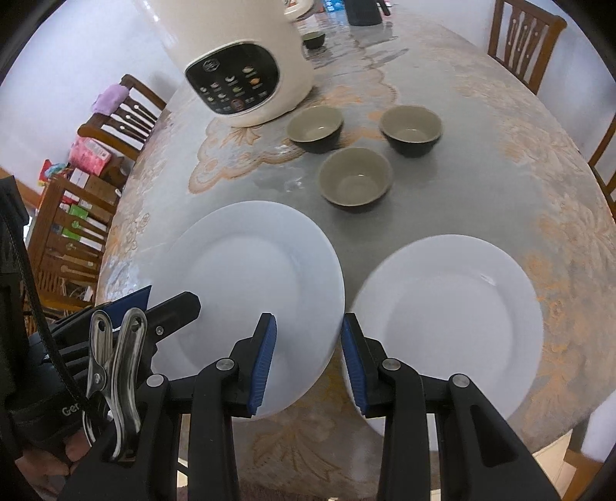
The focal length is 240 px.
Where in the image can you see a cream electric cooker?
[239, 58]

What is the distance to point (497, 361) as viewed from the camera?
11.6cm

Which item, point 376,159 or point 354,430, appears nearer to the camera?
point 354,430

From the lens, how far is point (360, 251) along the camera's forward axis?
18.5cm

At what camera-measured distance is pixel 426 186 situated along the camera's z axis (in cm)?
18.5

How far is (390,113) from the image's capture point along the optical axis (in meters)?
0.188

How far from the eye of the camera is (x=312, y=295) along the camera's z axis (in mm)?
126

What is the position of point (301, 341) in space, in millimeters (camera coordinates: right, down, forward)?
(-4, 43, 119)

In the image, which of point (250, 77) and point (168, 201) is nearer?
point (250, 77)

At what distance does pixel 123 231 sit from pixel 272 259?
0.368m

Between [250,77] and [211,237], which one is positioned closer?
[211,237]

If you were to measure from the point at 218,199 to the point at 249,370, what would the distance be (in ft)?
0.754

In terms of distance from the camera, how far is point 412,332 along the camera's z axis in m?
0.146

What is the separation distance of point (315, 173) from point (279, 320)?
0.155m

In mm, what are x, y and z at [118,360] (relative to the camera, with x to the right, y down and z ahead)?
(-69, 37, 58)

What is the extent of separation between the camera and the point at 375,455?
0.126m

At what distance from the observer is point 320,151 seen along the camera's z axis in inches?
8.80

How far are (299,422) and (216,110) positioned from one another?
35.4 cm
